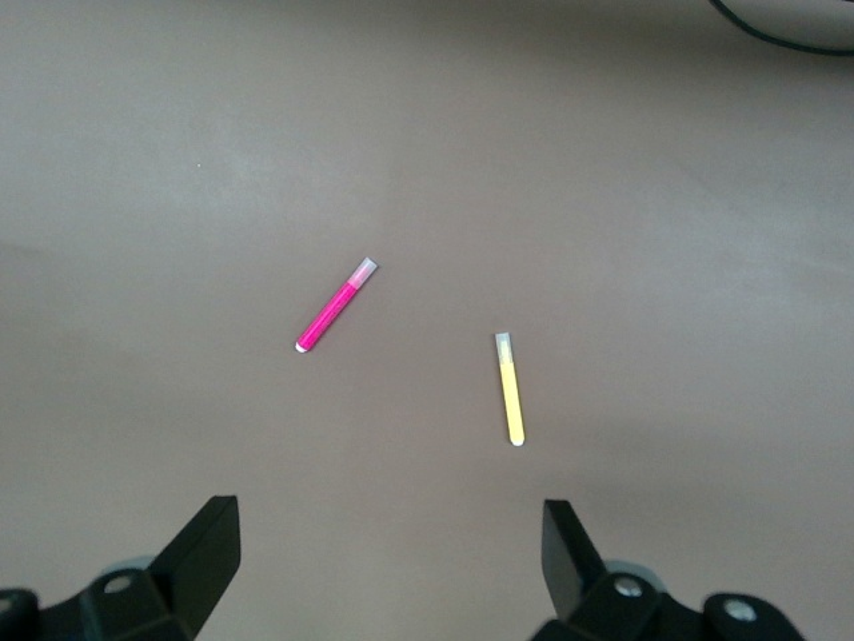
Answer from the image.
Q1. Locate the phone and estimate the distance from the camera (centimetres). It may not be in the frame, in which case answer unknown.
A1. unknown

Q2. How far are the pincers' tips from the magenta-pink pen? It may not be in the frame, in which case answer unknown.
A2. Approximately 44 cm

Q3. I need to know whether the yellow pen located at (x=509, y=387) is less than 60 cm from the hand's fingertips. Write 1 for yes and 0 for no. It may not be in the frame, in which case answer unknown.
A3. 1

